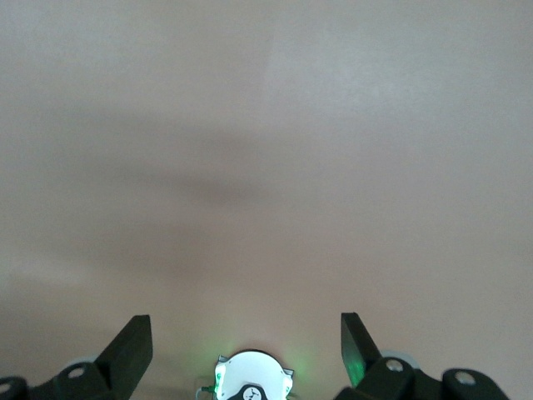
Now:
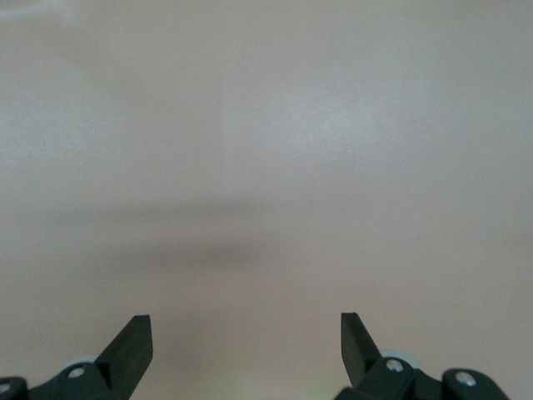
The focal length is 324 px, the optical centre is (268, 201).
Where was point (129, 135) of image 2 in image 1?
[166, 58]
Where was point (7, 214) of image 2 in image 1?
[29, 117]
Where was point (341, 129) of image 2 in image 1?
[390, 99]
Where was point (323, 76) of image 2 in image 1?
[387, 35]
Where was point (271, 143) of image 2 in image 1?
[313, 98]
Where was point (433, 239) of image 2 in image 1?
[450, 230]
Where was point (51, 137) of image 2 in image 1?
[83, 43]
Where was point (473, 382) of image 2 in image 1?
on the gripper
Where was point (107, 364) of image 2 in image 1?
on the gripper
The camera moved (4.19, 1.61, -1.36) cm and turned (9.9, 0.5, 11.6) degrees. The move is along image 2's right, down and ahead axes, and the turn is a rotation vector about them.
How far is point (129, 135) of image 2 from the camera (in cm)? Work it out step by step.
Match in image 1: (166, 58)
Lens distortion: small
Without the rotation = (166, 58) rotated by (-9.9, -0.5, -11.6) degrees = (148, 142)
Disparity in x = 148 - 129 = 19 px
Pixels from centre = 148 - 268 = -120 px
Depth = (focal length · move right - pixels from centre · move ahead) / disparity = (324 · 4.19 - (-120) · (-1.36)) / 19 = (1357.56 - 163.2) / 19 = 1194.36 / 19 = 62.9 cm
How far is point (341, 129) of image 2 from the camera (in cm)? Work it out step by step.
Match in image 1: (390, 99)
Lens distortion: small
Without the rotation = (390, 99) rotated by (-9.9, -0.5, -11.6) degrees = (365, 137)
Disparity in x = 365 - 341 = 24 px
Pixels from centre = 365 - 268 = 97 px
Depth = (focal length · move right - pixels from centre · move ahead) / disparity = (324 · 4.19 - 97 · (-1.36)) / 24 = (1357.56 - (-131.92)) / 24 = 1489.48 / 24 = 62.1 cm
